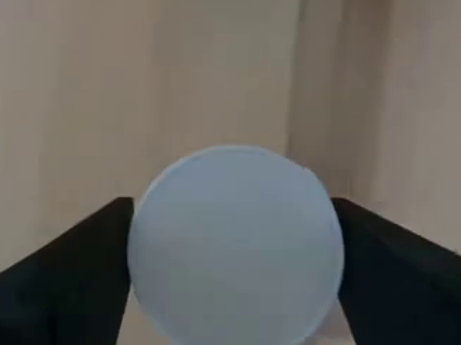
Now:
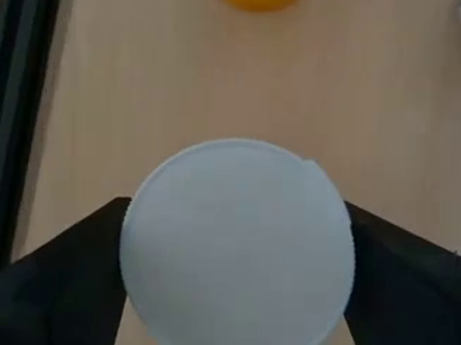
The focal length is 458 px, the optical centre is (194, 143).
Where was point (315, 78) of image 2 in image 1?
out of view
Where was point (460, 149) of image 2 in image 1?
[188, 3]
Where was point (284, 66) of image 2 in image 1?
out of view
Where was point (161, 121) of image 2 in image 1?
[9, 8]
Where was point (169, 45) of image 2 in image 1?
out of view
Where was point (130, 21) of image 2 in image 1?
out of view
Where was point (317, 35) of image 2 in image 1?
out of view
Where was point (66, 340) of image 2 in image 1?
on the gripper
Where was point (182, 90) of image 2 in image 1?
out of view
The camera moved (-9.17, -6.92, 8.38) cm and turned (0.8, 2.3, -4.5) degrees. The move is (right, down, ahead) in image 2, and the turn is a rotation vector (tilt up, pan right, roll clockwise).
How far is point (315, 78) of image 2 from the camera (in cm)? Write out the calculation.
Same point in image 1: out of view, so can't triangulate
Estimated depth ~ 15.1 cm
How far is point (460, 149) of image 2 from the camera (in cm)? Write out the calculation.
Same point in image 1: (188, 3)
Lens distortion: small
Corrected for the turn = (188, 3) rotated by (-0.8, -2.3, 4.5) degrees = (180, 9)
Shift in x = 180 - 460 = -280 px
Pixels from centre = 180 - 194 = -14 px
Depth = (focal length * move right - pixels from centre * move ahead) / shift = (458 * (-9.17) - (-14) * 8.38) / (-280) = (-4199.86 - (-117.32)) / (-280) = -4082.54 / (-280) = 14.6 cm
